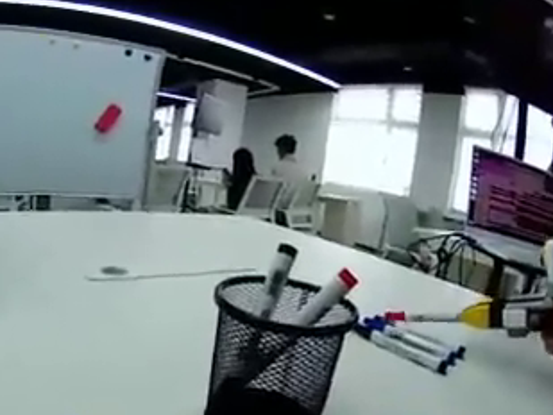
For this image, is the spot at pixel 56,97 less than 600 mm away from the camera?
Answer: no
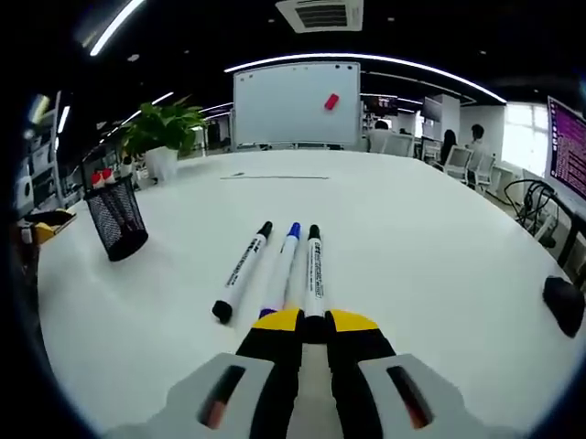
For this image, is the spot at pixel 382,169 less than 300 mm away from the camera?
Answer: no
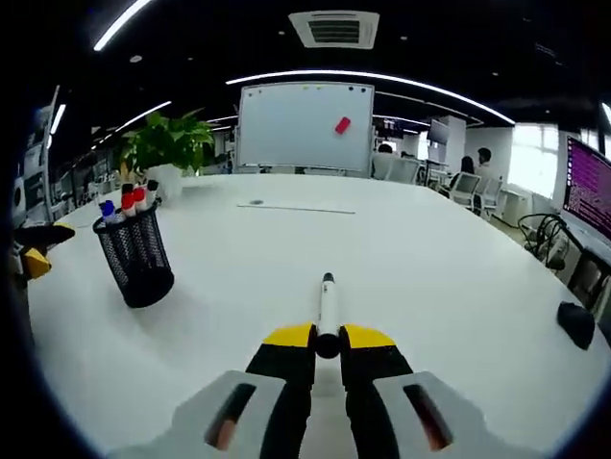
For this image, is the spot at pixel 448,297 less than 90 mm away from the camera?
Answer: no
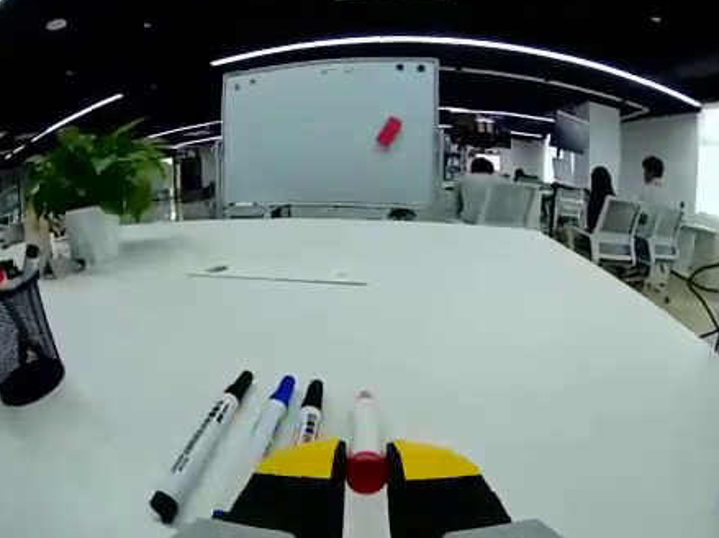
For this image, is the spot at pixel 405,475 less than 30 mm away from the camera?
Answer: no
